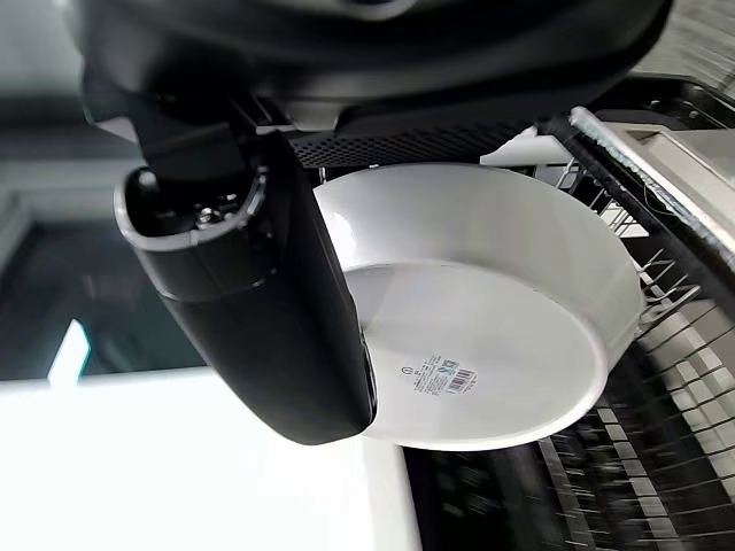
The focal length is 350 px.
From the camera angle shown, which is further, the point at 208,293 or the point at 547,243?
the point at 547,243

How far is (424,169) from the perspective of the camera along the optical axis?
0.112 metres

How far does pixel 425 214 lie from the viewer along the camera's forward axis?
0.113 m

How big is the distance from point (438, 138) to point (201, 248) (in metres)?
0.067

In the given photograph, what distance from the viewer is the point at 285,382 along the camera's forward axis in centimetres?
7.2

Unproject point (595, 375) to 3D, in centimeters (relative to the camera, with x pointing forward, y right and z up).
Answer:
(14.8, 9.8, -3.8)

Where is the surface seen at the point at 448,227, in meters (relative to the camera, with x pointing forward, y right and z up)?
(0.111, 0.026, 0.019)

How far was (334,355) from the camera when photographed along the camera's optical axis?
2.95 inches

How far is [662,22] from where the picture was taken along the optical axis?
4.4cm

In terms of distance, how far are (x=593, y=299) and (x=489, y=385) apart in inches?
2.73

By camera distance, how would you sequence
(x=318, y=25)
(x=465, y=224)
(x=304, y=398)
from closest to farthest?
(x=318, y=25), (x=304, y=398), (x=465, y=224)

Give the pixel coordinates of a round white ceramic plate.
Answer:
(493, 333)

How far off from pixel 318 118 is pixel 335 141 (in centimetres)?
3.4

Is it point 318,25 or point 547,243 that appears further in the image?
point 547,243

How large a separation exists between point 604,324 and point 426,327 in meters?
0.068

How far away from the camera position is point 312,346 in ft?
0.228

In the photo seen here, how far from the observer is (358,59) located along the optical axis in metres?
0.047

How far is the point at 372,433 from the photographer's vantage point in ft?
0.693
